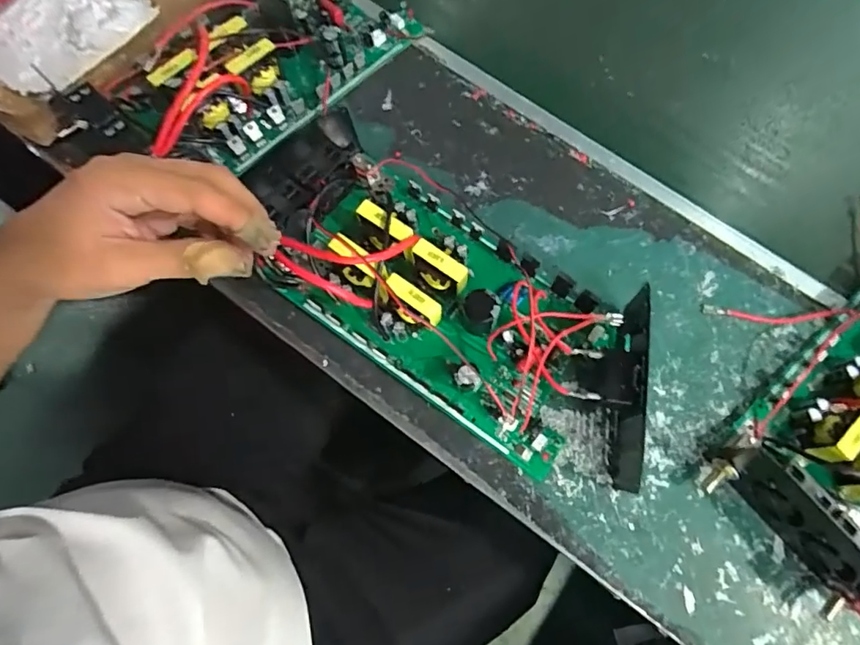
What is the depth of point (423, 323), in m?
0.323
